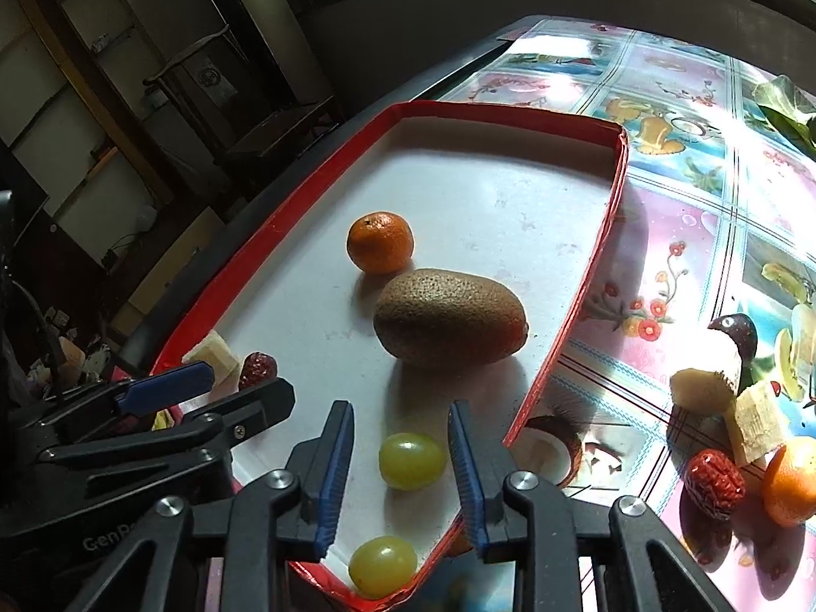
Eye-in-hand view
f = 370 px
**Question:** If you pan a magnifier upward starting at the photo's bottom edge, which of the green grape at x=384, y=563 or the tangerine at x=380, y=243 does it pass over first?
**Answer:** The green grape.

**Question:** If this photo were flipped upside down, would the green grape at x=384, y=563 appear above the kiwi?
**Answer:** Yes.

